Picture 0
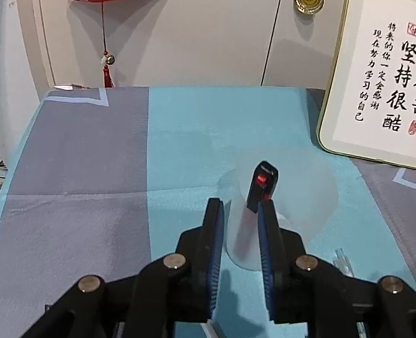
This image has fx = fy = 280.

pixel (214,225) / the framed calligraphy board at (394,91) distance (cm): 31.4
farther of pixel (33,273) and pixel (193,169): pixel (193,169)
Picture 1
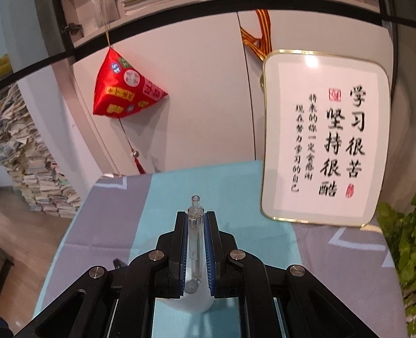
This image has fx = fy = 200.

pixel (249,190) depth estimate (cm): 33.8
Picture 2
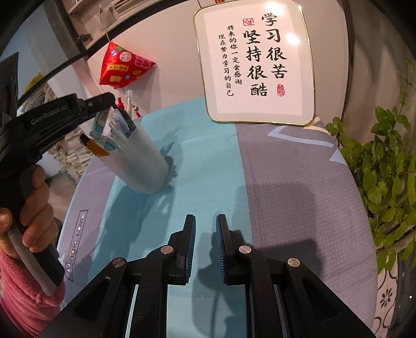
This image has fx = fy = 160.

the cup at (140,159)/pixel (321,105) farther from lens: pixel (321,105)
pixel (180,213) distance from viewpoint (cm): 19.9
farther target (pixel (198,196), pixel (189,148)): pixel (189,148)
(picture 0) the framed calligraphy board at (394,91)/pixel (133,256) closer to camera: pixel (133,256)
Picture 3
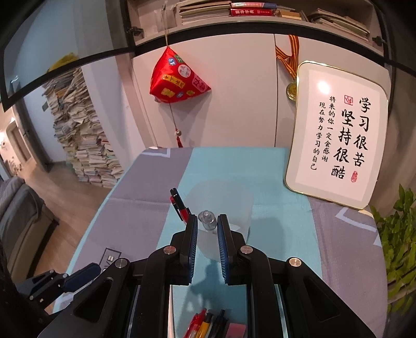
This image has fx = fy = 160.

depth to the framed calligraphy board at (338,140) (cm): 19.5
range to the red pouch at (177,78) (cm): 38.3
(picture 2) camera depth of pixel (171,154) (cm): 27.3
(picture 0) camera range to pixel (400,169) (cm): 31.7
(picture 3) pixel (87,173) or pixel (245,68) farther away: pixel (87,173)
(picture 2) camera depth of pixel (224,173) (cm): 21.4
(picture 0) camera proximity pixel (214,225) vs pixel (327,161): pixel (214,225)
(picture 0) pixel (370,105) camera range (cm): 29.7
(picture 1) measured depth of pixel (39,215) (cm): 110.3
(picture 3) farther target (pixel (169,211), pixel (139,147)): pixel (139,147)
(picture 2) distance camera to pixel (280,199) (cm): 16.8
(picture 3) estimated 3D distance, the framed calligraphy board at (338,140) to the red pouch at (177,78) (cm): 41.7
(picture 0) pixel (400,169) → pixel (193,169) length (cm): 27.7
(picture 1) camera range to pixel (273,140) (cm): 25.1
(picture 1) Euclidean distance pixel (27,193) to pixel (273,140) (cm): 163.3
